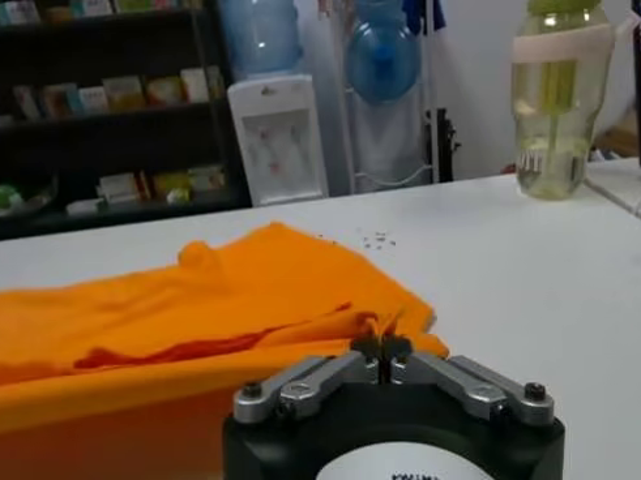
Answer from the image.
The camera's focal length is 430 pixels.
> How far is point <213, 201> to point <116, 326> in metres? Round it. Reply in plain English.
Estimated: 1.4 meters.
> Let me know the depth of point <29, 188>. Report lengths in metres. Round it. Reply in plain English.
Around 2.0 meters.
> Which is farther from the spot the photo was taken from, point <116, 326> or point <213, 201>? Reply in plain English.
Point <213, 201> sits farther back.
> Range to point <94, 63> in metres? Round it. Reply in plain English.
Roughly 1.8 meters from the viewpoint.
